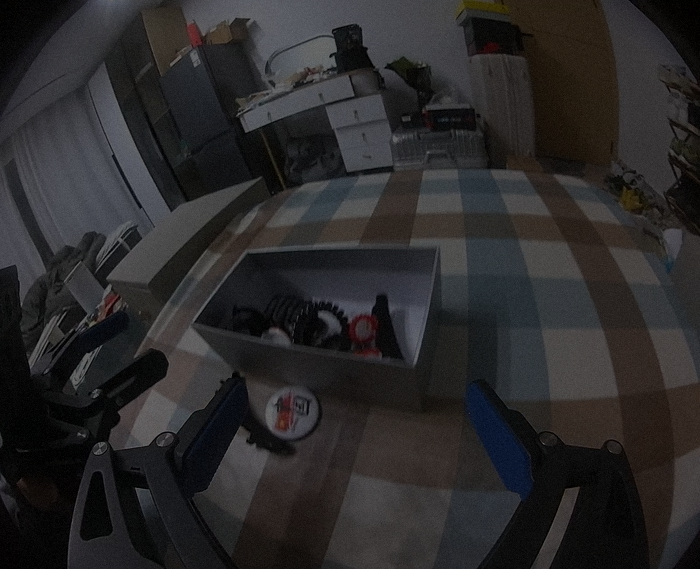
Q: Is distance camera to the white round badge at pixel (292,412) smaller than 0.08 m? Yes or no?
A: no
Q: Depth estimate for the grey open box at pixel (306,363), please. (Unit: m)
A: 0.160
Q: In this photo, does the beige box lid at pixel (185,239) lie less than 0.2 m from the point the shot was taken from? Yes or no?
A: no
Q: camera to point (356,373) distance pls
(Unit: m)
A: 0.148
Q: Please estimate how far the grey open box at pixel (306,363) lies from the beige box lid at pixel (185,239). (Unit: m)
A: 0.414
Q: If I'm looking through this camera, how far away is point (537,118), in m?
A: 1.219
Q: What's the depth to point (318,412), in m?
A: 0.182
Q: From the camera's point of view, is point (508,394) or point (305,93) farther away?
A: point (305,93)
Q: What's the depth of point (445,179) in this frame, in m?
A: 0.409
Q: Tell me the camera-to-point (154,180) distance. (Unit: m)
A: 1.937
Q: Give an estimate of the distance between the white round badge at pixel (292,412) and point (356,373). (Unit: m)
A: 0.072
